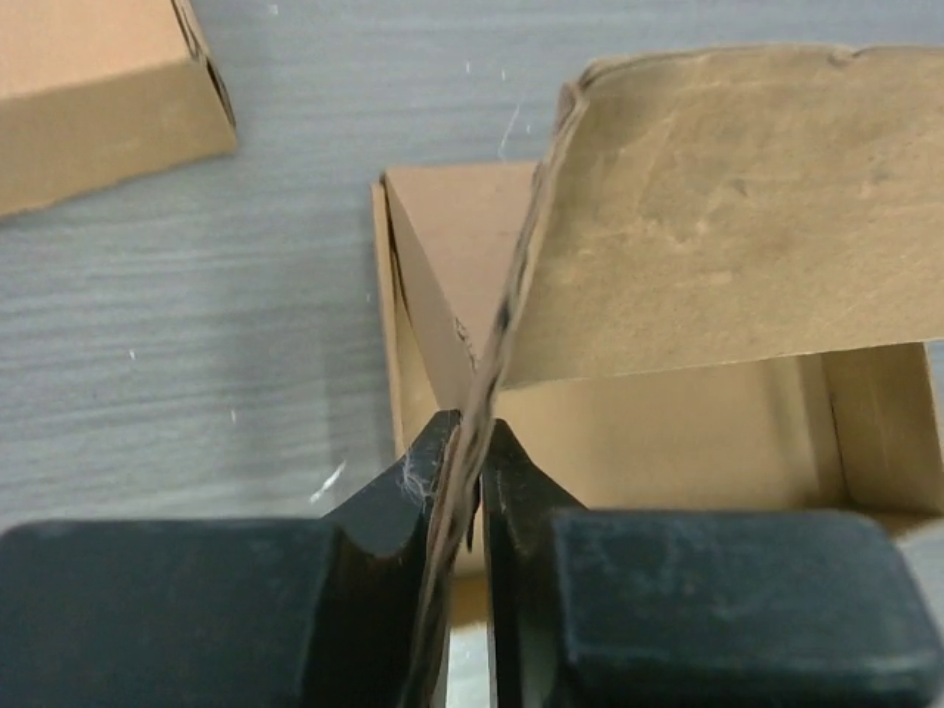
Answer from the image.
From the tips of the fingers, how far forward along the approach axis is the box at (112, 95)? 15.1cm along the approach axis.
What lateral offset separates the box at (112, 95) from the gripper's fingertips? About 14.8cm left, I think.
